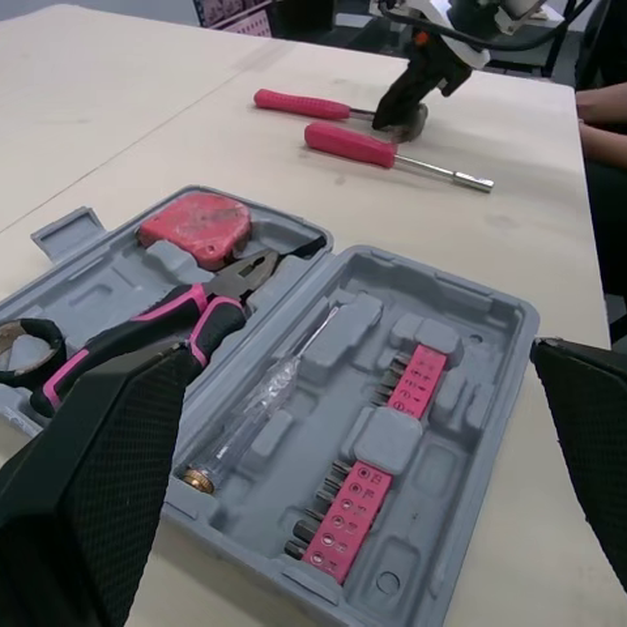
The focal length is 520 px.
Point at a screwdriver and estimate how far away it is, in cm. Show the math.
Position in the image: (335, 140)
Opposite edges: (304, 131), (493, 185)
Size in pixels = √((493 − 304)² + (185 − 131)²) = 197 px
Physical size ≈ 17.0 cm
Depth = focal length × physical size / size in pixels = 520 × 17.0 / 197 = 44.9 cm
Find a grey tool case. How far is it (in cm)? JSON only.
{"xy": [401, 303], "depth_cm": 30.3}
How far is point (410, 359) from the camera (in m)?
0.257
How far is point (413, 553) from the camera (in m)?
0.190
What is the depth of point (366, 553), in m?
0.187
